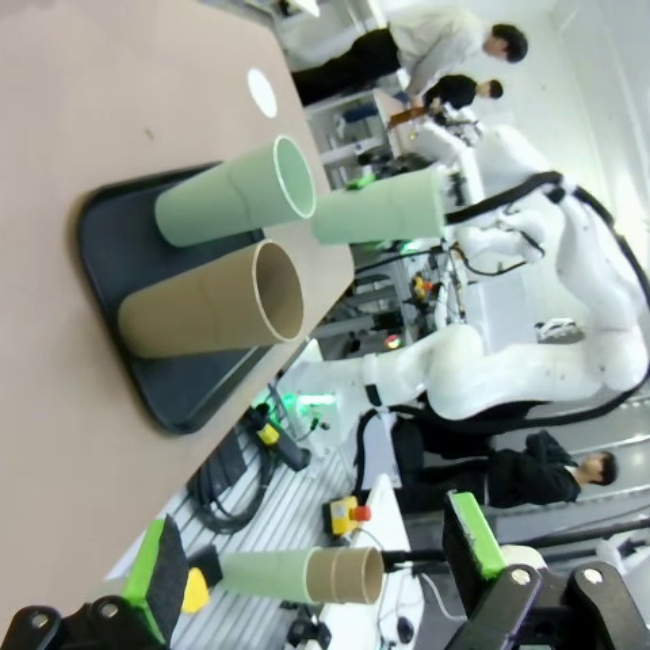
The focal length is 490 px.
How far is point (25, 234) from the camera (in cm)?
33.9
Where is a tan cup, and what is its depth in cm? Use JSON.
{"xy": [239, 301], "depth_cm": 35.7}
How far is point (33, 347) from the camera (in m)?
0.340
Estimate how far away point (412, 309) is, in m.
2.002
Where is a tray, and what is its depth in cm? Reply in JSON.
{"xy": [123, 251], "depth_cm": 43.6}
